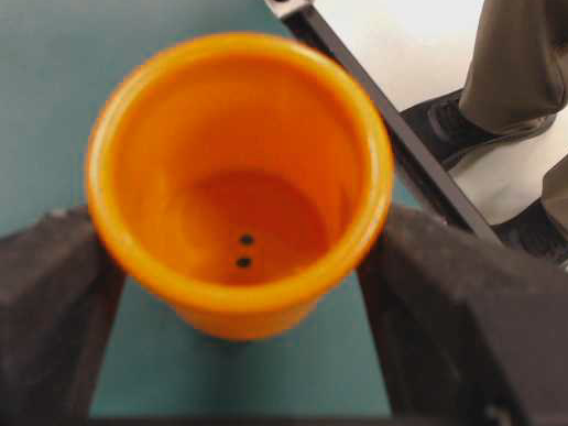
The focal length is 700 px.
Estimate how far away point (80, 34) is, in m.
0.225
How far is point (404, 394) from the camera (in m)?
0.126
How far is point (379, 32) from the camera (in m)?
1.057
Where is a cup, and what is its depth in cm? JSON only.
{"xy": [240, 165], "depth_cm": 16.5}
